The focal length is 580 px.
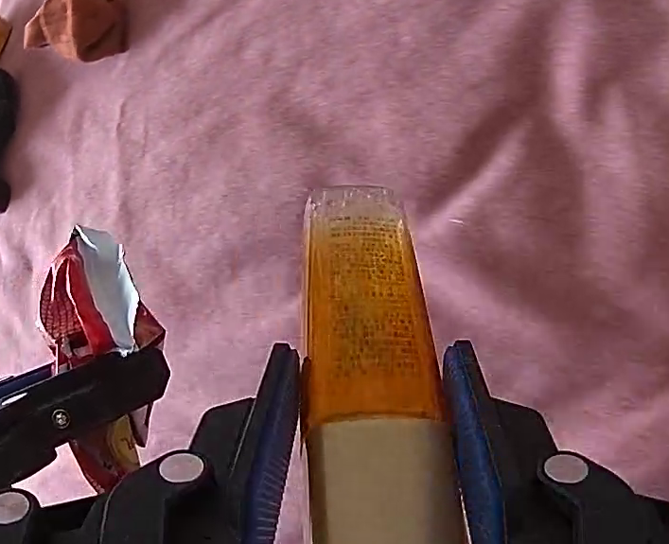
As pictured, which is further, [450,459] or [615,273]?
[615,273]

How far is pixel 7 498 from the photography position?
0.072 meters

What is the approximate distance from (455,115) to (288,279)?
10.0 cm

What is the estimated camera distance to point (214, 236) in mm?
275

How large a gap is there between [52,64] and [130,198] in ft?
0.514

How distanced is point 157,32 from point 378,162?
171 millimetres

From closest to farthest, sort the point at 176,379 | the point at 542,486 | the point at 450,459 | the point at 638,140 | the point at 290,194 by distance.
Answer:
the point at 542,486, the point at 450,459, the point at 638,140, the point at 290,194, the point at 176,379

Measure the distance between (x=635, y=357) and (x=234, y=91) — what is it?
0.215m

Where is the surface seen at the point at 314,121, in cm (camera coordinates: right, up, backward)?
(-0.9, 6.6, -25.0)

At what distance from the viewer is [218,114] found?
277 mm

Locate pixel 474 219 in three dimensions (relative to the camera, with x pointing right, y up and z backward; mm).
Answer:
(52, 19, -212)

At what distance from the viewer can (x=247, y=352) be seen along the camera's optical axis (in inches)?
10.32

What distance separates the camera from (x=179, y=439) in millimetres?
288

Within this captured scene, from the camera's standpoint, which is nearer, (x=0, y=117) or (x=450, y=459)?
(x=450, y=459)

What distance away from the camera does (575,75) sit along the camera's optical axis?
0.195 m

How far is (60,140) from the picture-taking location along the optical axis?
0.357m

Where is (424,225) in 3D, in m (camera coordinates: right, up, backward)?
(0.035, 0.018, -0.223)

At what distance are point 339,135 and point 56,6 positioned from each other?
214mm

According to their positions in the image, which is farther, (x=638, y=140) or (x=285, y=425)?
(x=638, y=140)

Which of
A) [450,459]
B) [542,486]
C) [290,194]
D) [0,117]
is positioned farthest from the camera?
[0,117]

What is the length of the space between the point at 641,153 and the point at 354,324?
129 millimetres

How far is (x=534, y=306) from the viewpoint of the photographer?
0.199 metres

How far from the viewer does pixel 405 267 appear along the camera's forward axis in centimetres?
14.6
